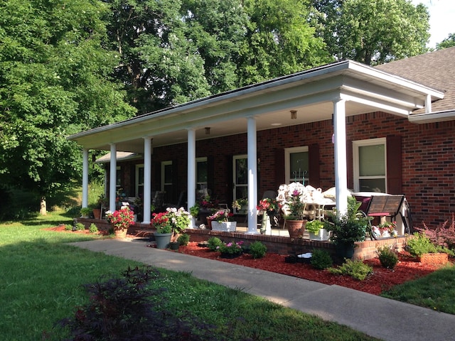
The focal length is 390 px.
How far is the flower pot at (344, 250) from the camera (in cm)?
611.7
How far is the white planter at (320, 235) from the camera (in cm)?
695.3
